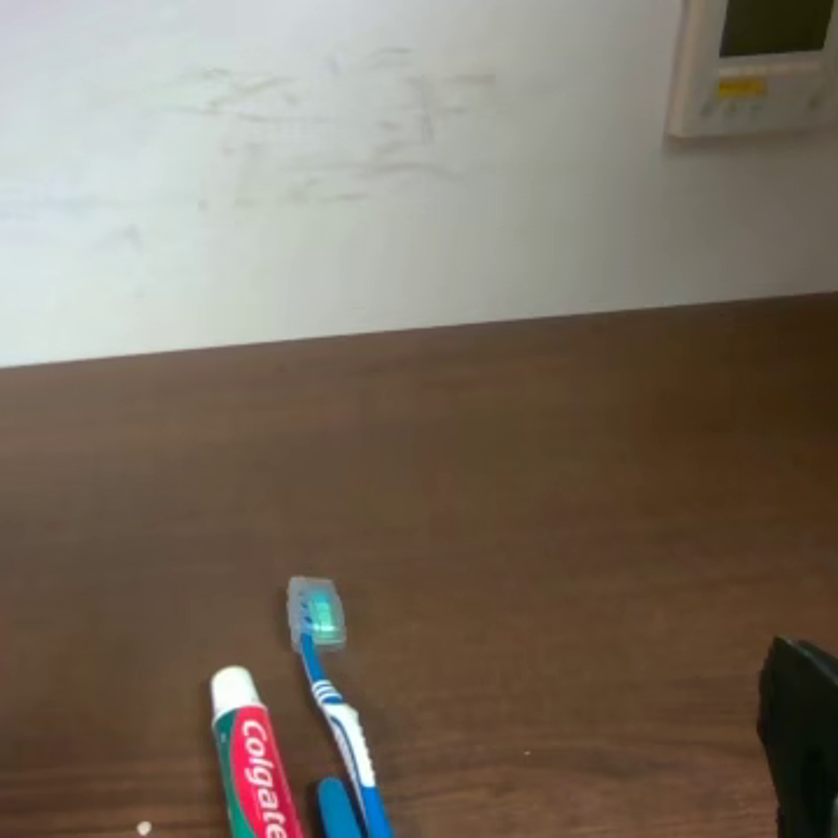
Find the distance between the toothbrush and the camera.
Answer:
0.323m.
Which direction, left or right, aligns the end effector with the toothbrush?
Answer:
Left.
How far above or below the gripper's pointing line is the toothpaste tube in the wrist camera image?
Answer:
0.145m down.
left or right to line up w/ the toothpaste tube?
Answer:
Left.
What is the projected distance from the fingertips to the toothpaste tube along the approach direction?
Answer:
0.104m.
